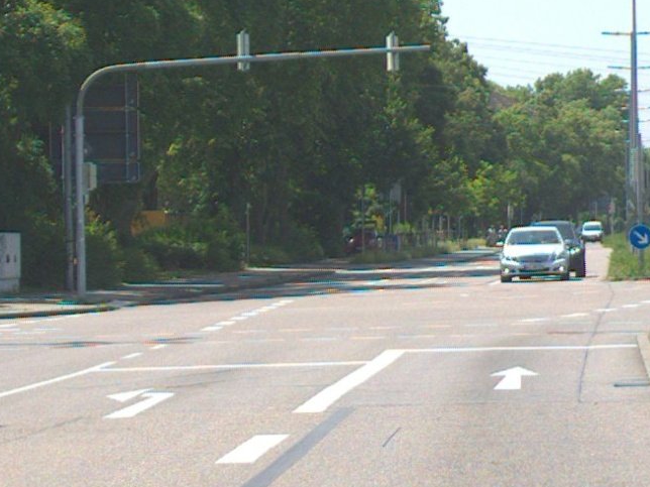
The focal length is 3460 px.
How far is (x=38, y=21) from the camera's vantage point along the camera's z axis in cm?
7789

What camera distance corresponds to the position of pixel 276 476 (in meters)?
21.5

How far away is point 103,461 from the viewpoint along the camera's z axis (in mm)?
23241

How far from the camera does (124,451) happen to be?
24428mm

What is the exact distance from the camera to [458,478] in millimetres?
21072

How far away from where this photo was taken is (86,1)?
79663mm

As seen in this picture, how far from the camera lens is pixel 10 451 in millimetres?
24631

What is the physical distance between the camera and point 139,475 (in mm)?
21827

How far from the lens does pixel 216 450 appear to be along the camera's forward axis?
2427 cm
